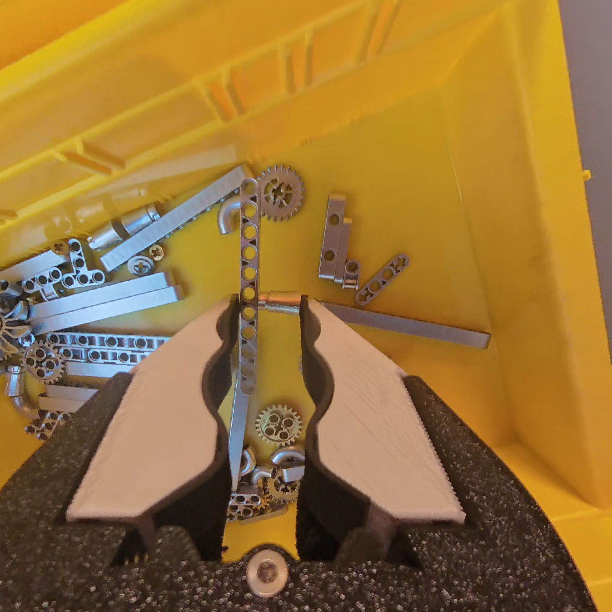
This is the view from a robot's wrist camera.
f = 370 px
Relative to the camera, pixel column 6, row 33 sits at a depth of 8.4 centimeters.
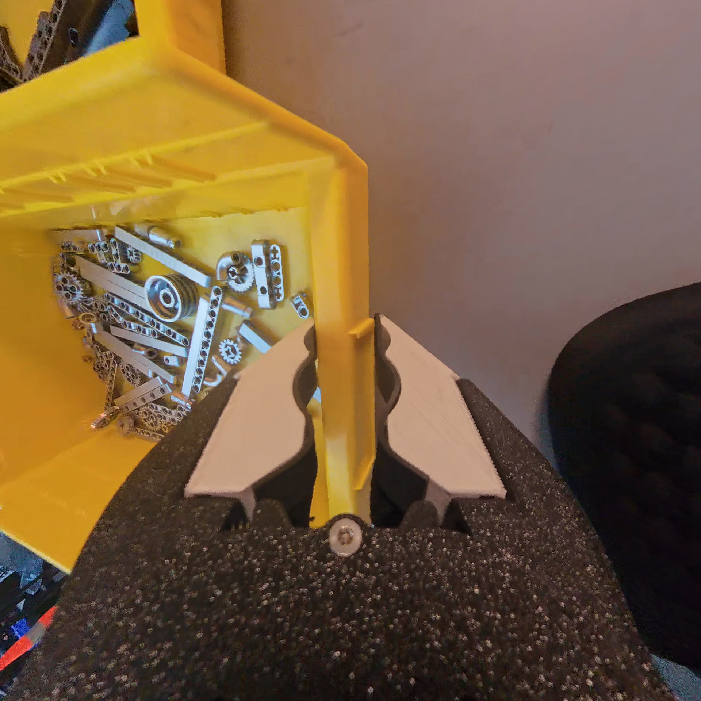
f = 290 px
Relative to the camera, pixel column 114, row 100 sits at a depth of 6.7 centimeters.
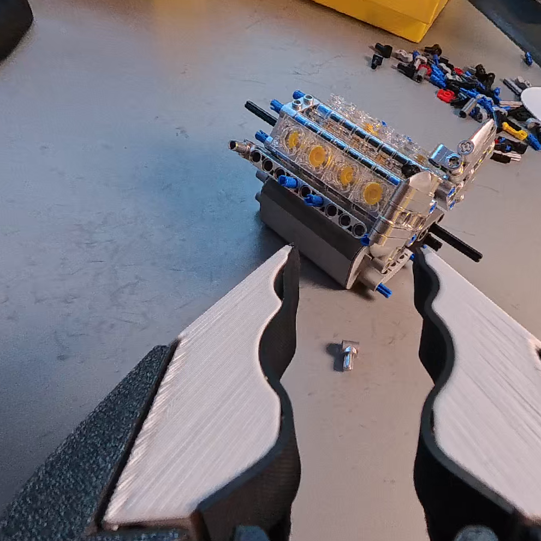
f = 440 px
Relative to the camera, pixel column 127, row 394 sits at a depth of 8.8 centimeters.
